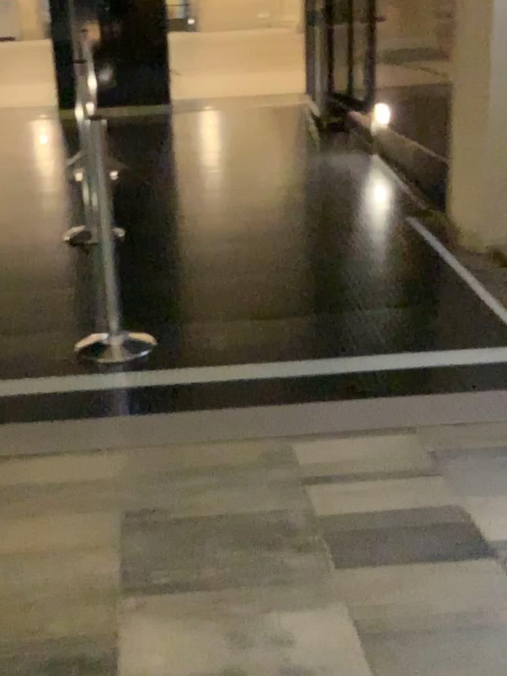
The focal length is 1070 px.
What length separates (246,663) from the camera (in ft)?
8.42

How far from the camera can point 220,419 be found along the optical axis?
4.00 m

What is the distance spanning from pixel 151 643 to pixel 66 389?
1.78m

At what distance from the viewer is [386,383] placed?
166 inches

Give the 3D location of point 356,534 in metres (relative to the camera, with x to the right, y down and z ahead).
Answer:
(0.30, 0.58, 3.16)

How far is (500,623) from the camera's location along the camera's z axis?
2.69 m

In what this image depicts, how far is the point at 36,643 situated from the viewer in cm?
266

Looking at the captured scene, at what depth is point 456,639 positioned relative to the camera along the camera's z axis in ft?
8.66

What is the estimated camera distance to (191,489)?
349cm

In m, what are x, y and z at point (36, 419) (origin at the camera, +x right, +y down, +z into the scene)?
(-0.83, 0.31, 4.05)

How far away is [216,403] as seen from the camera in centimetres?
413

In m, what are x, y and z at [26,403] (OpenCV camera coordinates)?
(-0.89, 0.26, 4.16)

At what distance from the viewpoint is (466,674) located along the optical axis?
8.22 ft
